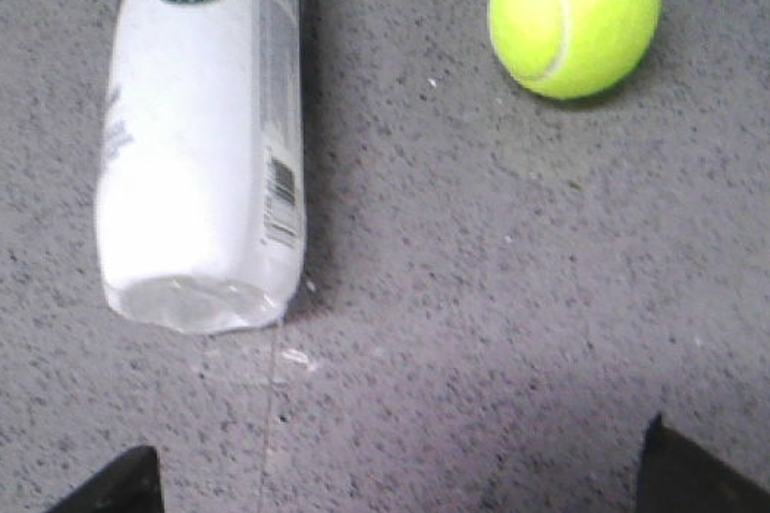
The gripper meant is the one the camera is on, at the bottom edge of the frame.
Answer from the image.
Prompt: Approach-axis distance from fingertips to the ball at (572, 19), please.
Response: ~19.1 cm

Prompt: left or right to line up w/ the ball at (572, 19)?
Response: right

